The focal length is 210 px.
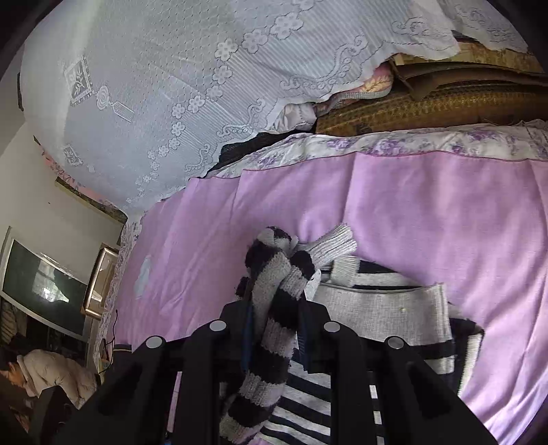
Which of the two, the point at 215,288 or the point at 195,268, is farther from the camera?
the point at 195,268

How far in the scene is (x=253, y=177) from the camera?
1.319 feet

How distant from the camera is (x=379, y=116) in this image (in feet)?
0.918

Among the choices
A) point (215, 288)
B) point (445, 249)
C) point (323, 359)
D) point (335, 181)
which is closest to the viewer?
point (323, 359)

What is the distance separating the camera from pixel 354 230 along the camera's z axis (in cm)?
23.1

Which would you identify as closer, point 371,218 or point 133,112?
point 371,218

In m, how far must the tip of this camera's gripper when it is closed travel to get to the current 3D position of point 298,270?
0.032

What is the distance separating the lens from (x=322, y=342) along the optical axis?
0.239 feet

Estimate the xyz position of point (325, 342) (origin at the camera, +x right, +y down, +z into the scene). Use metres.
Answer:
(0.019, 0.042, 0.073)

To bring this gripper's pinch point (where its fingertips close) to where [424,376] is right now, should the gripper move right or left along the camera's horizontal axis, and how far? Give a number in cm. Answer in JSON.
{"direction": "right", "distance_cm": 4.9}

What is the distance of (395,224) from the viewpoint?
20.0 centimetres

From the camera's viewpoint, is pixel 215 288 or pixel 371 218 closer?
pixel 371 218

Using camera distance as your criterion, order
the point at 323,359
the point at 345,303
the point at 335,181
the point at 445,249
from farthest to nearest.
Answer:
the point at 335,181, the point at 345,303, the point at 445,249, the point at 323,359

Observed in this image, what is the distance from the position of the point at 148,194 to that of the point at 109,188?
0.859 ft

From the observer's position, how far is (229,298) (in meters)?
0.341

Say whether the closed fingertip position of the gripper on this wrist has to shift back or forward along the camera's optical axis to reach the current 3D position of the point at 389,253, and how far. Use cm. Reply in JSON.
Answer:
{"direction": "forward", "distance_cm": 6.8}

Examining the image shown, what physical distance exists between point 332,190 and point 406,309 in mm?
172

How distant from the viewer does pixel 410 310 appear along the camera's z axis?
162 mm

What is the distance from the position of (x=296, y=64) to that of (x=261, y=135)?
0.709ft

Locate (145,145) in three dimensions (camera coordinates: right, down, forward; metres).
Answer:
(-0.411, -0.278, 0.526)

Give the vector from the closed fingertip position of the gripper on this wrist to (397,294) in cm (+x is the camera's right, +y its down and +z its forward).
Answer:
(11.9, 2.3, 4.8)

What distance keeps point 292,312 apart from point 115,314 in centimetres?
100.6

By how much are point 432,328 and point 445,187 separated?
0.143 metres

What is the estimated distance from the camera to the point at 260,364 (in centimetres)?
8.7

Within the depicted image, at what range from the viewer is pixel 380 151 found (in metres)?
0.244

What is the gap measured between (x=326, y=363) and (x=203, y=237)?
42.0 cm

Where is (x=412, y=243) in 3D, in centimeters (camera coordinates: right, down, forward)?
(13.9, 1.0, 18.2)
